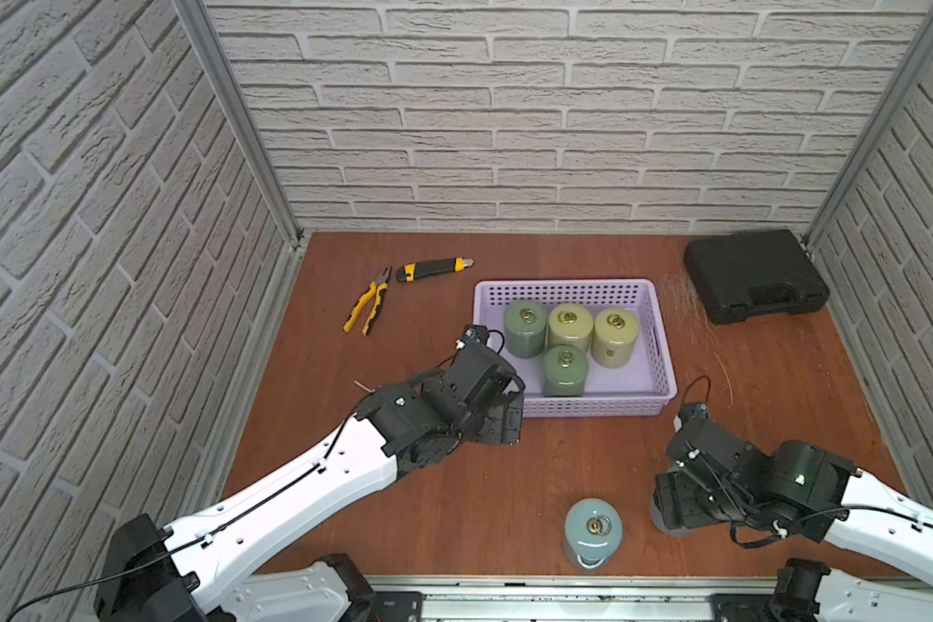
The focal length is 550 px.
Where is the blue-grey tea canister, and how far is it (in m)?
(595, 528), 0.747 m
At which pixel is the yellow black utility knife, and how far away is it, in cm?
(410, 272), 114.1 cm
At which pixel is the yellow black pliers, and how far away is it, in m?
(377, 289), 1.109 m
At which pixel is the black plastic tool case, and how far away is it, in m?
(735, 277), 1.081 m
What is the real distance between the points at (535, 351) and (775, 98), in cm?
64.4
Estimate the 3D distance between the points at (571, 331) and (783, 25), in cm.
62.1
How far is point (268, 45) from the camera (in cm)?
93.3
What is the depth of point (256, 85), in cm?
99.0
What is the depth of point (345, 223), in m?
1.254
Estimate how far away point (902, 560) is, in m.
0.479
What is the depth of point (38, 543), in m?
0.621
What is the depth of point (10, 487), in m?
0.585
